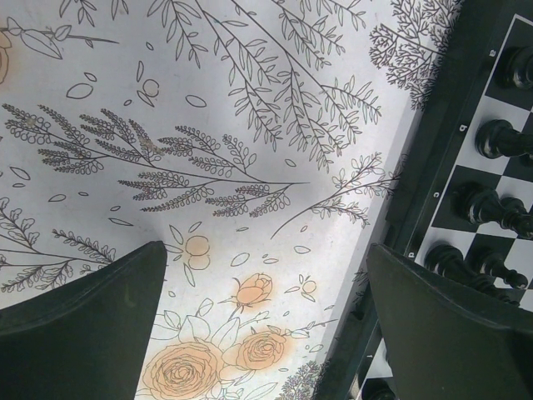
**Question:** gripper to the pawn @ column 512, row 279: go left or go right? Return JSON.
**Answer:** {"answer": "right"}

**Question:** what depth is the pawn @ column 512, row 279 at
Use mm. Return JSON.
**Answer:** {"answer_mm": 178}

